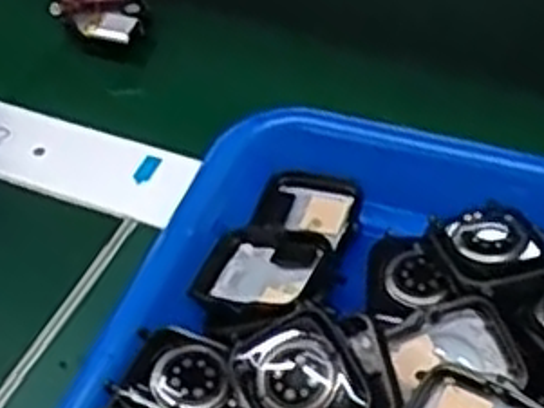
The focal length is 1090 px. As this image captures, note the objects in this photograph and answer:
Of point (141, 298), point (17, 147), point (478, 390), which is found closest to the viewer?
point (478, 390)

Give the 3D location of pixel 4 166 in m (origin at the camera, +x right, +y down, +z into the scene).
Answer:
(-0.114, -0.016, 0.472)

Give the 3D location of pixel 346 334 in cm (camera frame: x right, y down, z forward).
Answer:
(2.2, 3.9, 32.6)

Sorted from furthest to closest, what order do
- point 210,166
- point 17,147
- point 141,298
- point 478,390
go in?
1. point 17,147
2. point 210,166
3. point 141,298
4. point 478,390

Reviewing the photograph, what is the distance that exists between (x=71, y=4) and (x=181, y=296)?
8.65 inches

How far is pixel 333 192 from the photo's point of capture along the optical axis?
40.9cm

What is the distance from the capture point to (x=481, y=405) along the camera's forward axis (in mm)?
319

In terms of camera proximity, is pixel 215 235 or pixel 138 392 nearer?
pixel 138 392

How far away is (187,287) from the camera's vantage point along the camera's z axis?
366 mm

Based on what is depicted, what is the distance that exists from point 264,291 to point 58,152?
0.150 metres

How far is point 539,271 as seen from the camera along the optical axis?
34.9 centimetres

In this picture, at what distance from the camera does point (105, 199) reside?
458mm

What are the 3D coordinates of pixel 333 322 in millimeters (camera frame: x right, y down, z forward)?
(18, 35, 325)

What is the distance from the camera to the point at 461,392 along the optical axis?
0.322 m

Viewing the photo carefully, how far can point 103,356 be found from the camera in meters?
0.338

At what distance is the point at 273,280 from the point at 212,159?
5.2 cm

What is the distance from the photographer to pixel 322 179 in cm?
41.0

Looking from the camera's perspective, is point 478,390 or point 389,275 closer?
point 478,390

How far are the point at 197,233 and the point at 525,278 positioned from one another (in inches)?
4.36

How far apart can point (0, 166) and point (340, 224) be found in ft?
0.532

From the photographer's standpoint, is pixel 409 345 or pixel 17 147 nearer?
pixel 409 345

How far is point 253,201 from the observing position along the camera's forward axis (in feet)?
1.296

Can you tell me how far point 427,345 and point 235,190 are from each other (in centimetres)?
9.5
